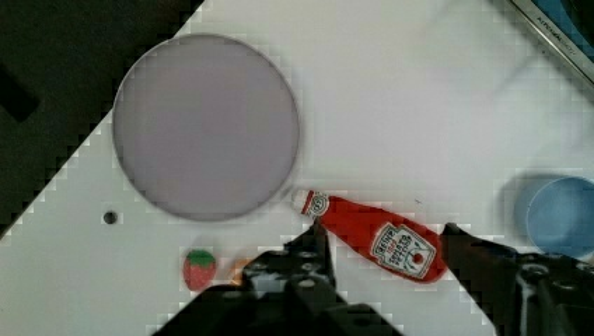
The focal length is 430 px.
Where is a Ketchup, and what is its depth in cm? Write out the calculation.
Pixel: (390, 240)
Edge pixels: (360, 253), (379, 209)
Span in the image = √((379 - 360)² + (253 - 209)²) = 48 px
Actual span ≈ 6.2 cm
Depth = focal length × actual span / span in the image = 430 × 6.2 / 48 = 55.5 cm
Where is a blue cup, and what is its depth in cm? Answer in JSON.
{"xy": [554, 210], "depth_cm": 60.3}
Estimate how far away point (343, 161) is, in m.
0.580
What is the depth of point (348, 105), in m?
0.582
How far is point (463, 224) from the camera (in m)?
0.593
